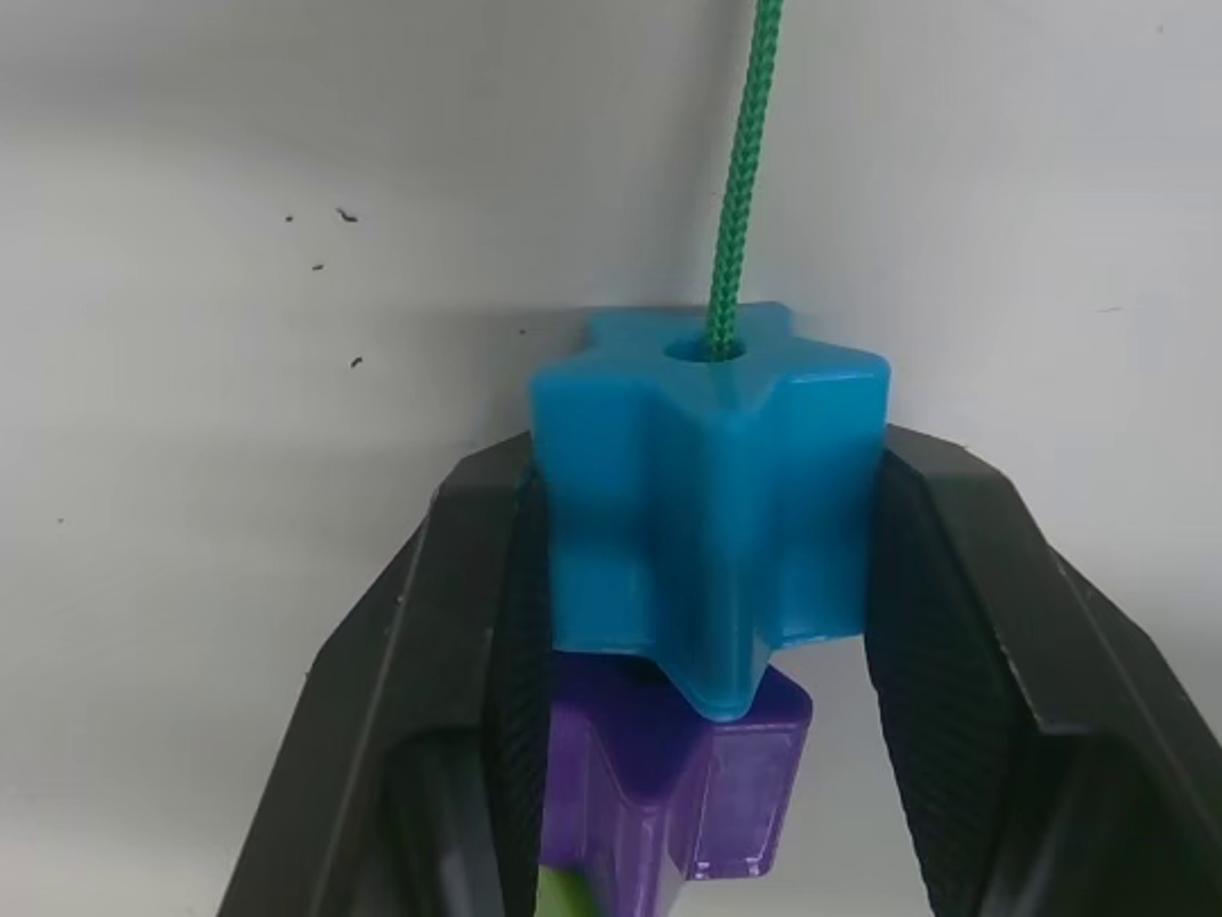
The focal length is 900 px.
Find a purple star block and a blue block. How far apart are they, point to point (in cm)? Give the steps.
Purple star block: pixel (661, 798), depth ≈ 9.3 cm
Blue block: pixel (707, 485), depth ≈ 7.5 cm
Difference in the image plane ≈ 3.6 cm
Depth difference = 9.3 − 7.5 = 1.8 cm
Distance = √(difference in the image plane² + depth difference²) = √(3.6² + 1.8²) = 4.0 cm
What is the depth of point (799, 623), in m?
0.087
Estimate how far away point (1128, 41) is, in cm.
8.4
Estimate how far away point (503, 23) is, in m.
0.085
